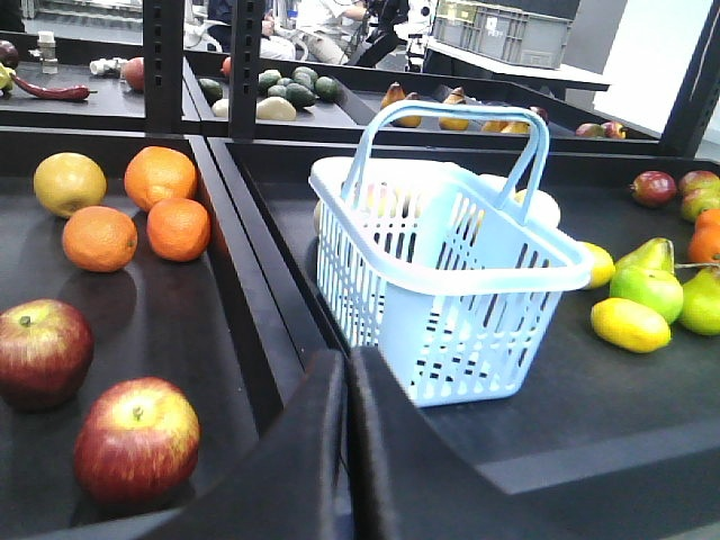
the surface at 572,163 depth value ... 46.6 in
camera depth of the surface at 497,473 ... 14.2 in
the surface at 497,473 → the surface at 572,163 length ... 37.8 in
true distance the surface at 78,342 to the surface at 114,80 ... 47.5 in
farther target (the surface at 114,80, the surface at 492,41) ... The surface at 492,41
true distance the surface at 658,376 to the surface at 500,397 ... 8.4 in
